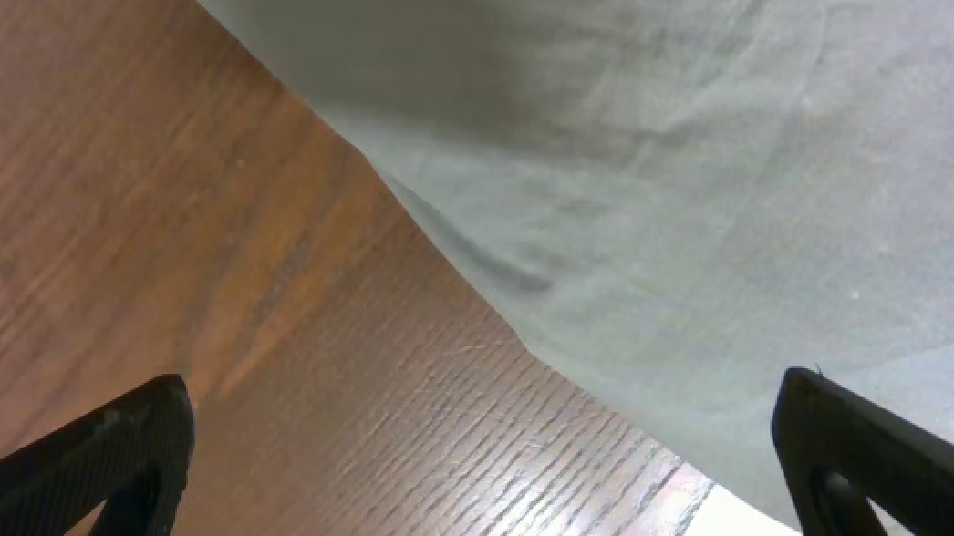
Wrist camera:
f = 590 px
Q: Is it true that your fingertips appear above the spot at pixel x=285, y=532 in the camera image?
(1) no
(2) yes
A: (2)
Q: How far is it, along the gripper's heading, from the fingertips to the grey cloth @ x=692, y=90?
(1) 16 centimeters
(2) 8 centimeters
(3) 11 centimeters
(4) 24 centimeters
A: (3)
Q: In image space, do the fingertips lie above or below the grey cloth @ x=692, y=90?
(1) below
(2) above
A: (1)
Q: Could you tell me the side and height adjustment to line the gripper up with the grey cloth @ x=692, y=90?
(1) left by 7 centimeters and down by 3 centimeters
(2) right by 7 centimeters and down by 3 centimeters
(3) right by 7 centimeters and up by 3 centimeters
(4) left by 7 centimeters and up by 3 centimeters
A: (3)
